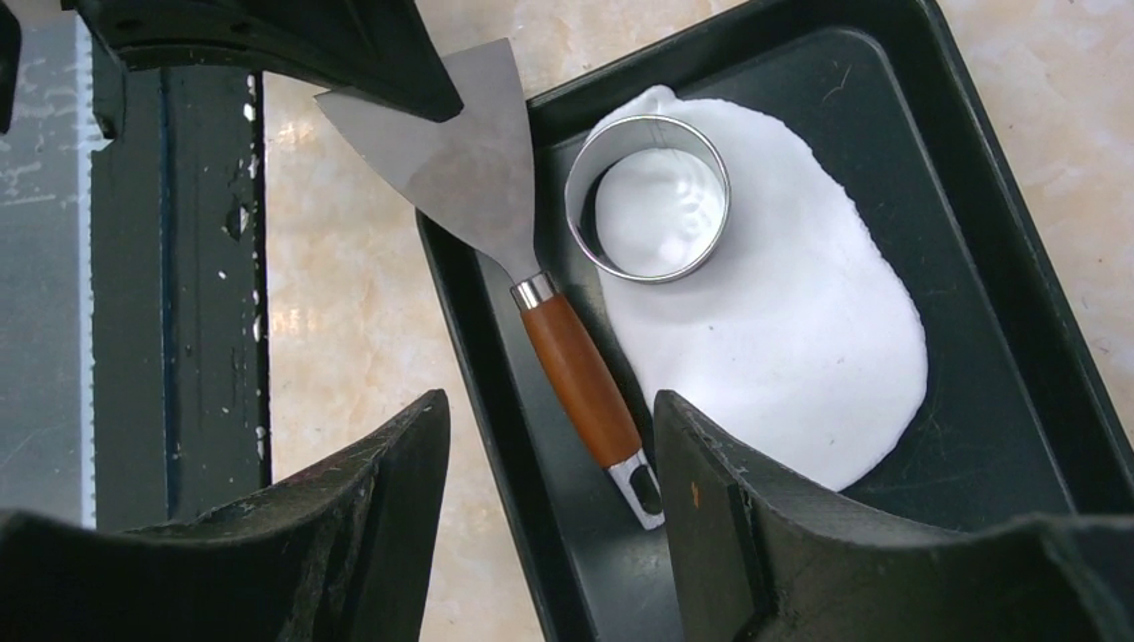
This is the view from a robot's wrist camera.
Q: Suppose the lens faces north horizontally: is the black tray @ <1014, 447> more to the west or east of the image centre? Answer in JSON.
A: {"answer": "east"}
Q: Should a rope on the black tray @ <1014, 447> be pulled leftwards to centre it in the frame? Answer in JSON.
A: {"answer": "yes"}
